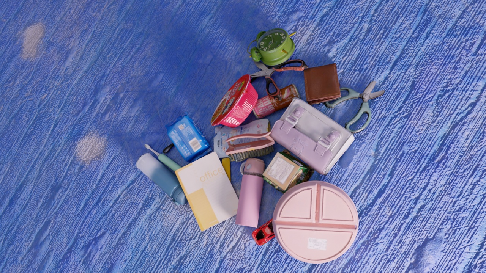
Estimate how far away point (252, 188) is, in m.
1.00
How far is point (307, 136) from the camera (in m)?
0.95
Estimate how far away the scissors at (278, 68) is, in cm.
108.3
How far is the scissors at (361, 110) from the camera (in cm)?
101.4
